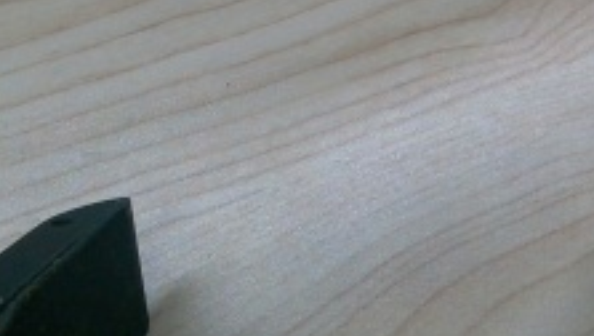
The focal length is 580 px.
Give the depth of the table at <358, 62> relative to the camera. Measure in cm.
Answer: In camera coordinates, the table at <358, 62> has a depth of 13.3 cm.
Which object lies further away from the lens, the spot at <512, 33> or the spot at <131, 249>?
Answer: In terms of distance to the camera, between the spot at <512, 33> and the spot at <131, 249> the larger belongs to the spot at <512, 33>.
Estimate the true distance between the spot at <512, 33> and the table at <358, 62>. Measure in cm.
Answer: The distance from the spot at <512, 33> to the table at <358, 62> is 3.7 cm.
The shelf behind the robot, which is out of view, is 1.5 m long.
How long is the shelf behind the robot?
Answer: 1.5 m
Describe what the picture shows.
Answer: A dark gripper finger or similar part pokes in at the lower left over a pale wood-grain surface that is otherwise almost bare.
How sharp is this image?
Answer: It is somewhat soft and grainy, with little fine detail.
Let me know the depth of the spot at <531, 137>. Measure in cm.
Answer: Seen from the camera, the spot at <531, 137> lies at a depth of 12.0 cm.
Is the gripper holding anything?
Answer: No object can be seen in its grip.
